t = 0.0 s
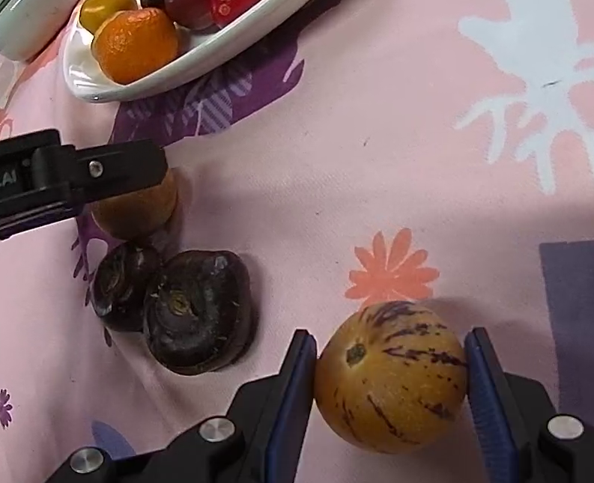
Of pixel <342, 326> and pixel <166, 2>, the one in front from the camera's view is pixel <342, 326>.
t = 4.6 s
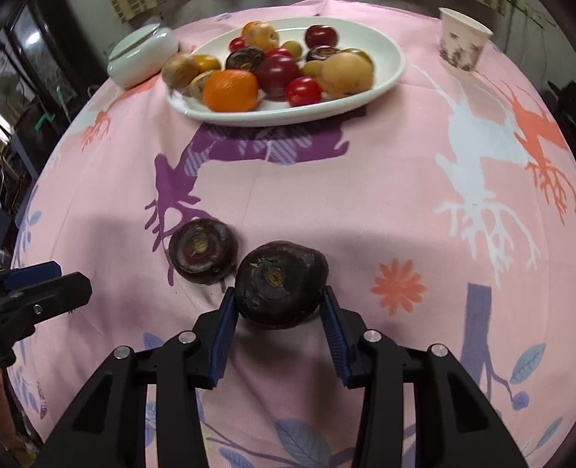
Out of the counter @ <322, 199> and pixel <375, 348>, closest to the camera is pixel <375, 348>.
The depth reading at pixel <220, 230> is 0.132 m.
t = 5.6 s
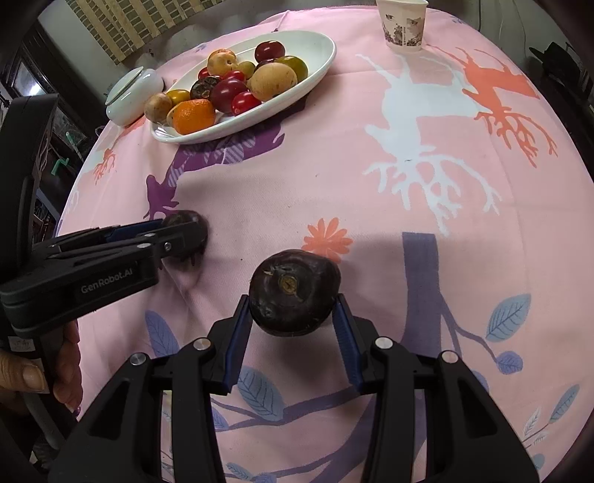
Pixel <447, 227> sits 0.128 m from the camera.
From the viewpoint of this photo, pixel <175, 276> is 0.174 m away.
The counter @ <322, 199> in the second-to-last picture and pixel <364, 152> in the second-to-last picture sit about 0.051 m from each other.
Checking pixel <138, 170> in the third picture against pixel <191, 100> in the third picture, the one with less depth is pixel <191, 100> in the third picture.
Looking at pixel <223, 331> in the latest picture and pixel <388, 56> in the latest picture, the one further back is pixel <388, 56> in the latest picture.
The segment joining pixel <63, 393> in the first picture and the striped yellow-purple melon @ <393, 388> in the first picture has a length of 0.211 m.
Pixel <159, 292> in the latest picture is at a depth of 0.175 m.
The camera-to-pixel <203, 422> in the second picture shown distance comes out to 0.107 m.
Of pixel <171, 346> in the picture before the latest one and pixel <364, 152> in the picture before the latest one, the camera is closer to pixel <171, 346> in the picture before the latest one.
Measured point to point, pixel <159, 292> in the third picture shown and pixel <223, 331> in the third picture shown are 0.128 m apart.
